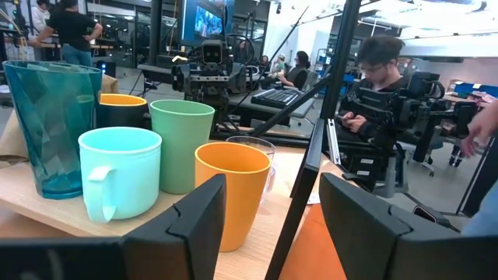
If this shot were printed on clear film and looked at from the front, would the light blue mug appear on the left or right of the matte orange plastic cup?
Left.
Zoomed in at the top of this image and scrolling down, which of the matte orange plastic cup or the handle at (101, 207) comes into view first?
The matte orange plastic cup.
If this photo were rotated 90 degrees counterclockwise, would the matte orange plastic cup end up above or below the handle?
Above.
